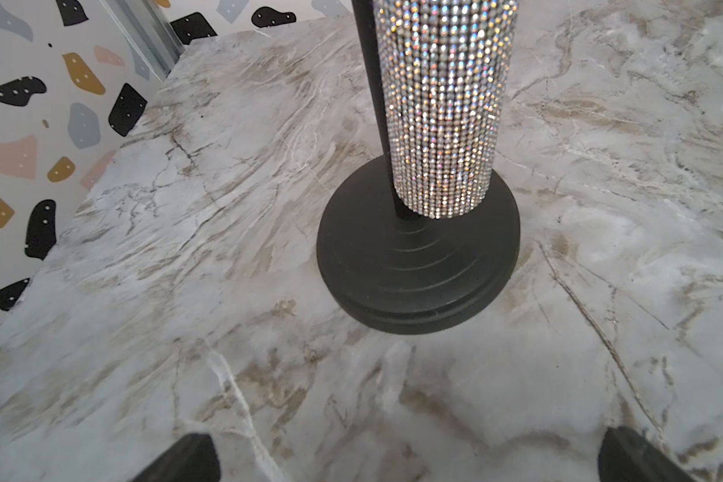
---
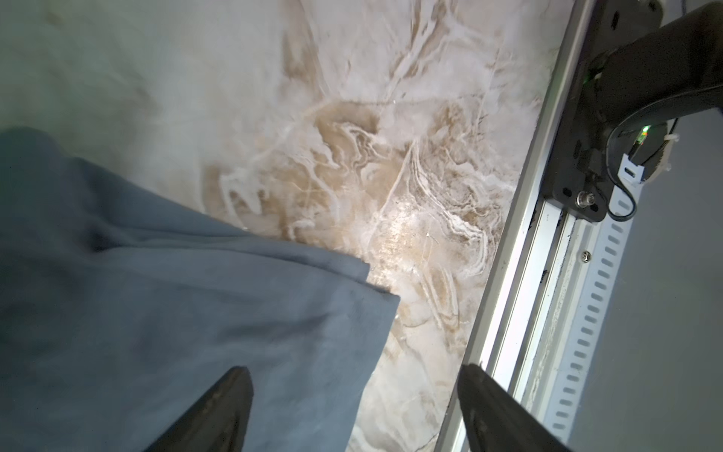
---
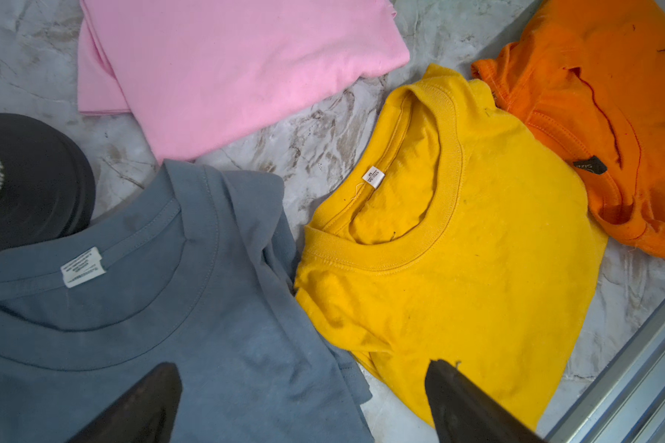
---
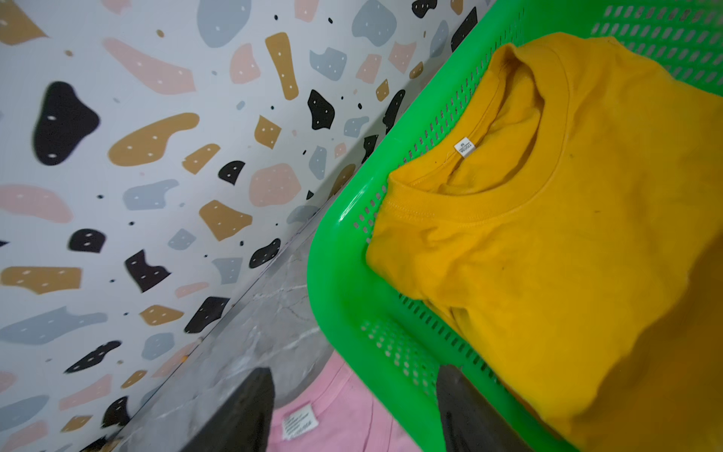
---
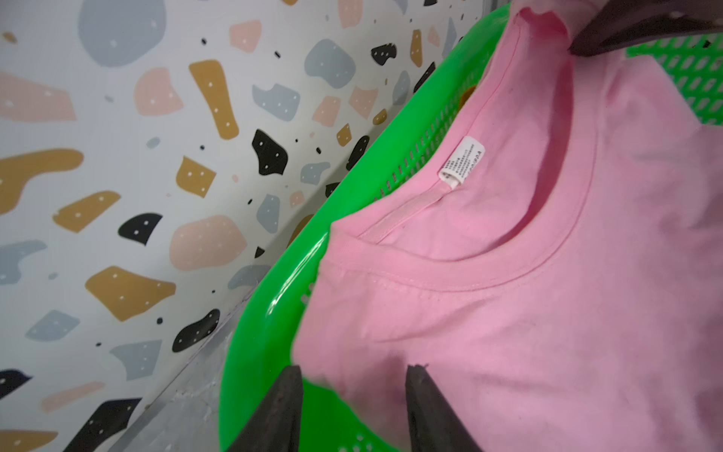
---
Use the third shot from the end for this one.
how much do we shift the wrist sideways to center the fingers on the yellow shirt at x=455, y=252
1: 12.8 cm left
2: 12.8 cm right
2
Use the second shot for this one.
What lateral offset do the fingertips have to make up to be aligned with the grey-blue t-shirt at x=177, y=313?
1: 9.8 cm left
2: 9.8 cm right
1
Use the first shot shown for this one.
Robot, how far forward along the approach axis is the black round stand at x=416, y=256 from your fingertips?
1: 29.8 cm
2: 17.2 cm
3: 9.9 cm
3
